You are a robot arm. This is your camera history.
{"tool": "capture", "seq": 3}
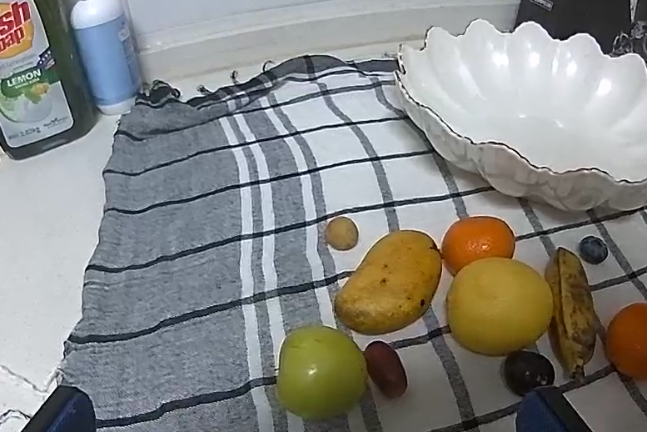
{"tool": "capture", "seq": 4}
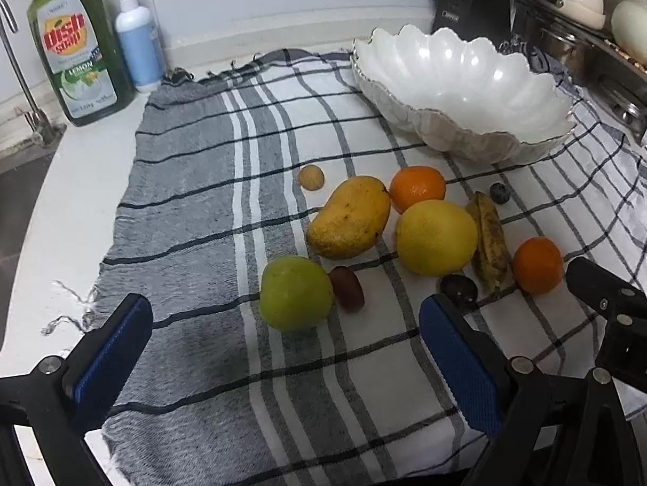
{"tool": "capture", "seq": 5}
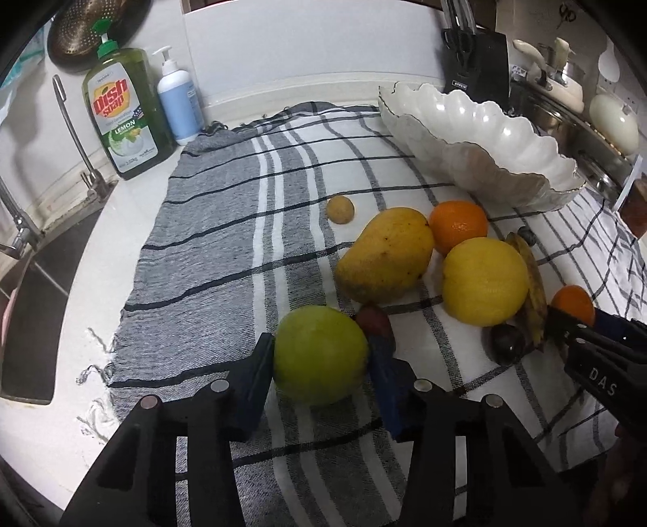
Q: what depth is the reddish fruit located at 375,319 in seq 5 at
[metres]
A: 0.134m.
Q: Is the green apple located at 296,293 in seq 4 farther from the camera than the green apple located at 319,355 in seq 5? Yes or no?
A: Yes.
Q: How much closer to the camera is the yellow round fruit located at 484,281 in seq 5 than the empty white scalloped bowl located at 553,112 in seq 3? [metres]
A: 0.357m.
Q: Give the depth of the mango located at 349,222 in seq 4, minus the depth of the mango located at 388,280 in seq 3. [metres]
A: -0.063m.
